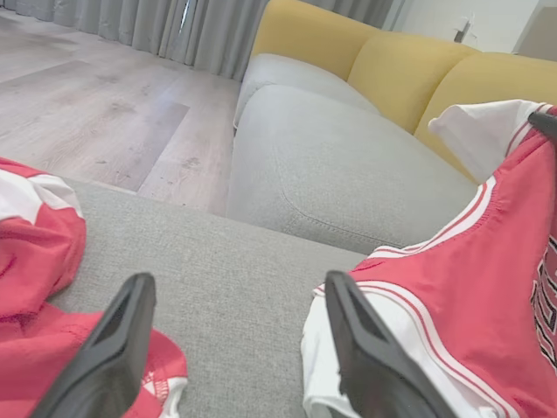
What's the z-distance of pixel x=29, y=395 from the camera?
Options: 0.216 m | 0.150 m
0.150 m

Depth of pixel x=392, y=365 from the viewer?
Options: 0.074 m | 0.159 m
0.074 m

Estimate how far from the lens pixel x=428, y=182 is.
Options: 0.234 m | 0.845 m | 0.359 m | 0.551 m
0.845 m

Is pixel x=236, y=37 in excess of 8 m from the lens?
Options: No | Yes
No

